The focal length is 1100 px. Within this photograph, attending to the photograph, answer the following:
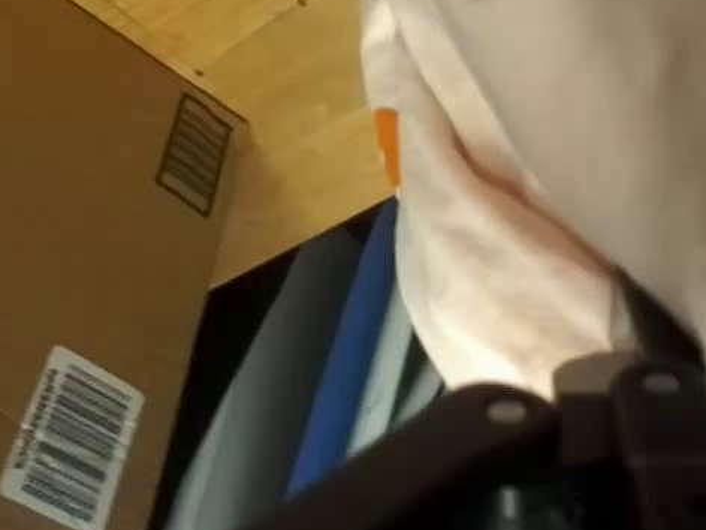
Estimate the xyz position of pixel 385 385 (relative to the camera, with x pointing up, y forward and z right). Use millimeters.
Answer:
(-126, 1173, 36)

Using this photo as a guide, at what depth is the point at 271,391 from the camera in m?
1.543

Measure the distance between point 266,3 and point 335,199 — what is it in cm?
16.3

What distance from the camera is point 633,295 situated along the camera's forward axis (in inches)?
5.82

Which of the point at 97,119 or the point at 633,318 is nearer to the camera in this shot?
the point at 633,318

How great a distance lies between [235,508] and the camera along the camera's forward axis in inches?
57.60

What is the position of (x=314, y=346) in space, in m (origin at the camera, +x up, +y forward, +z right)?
(-0.116, 1.617, -0.051)

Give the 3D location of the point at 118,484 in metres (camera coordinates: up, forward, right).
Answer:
(-0.098, 0.523, -0.104)

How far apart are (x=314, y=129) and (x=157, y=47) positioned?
0.107 m

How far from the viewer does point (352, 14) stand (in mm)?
619

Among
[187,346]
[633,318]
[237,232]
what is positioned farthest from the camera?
[237,232]

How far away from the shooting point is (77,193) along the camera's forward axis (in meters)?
0.578

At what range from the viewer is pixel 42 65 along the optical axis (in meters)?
0.599

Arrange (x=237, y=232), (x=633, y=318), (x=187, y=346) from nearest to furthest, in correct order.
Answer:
(x=633, y=318)
(x=187, y=346)
(x=237, y=232)

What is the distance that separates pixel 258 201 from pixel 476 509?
2.118 feet

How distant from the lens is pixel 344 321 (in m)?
1.571

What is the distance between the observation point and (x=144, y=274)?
23.09 inches

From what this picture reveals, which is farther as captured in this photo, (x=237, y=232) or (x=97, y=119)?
(x=237, y=232)

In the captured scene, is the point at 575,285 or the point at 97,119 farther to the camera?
the point at 97,119

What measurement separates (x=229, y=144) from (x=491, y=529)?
1.884 feet

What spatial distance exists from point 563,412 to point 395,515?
0.097 ft

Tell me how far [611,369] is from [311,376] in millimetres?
1475

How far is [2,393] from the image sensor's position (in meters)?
0.501
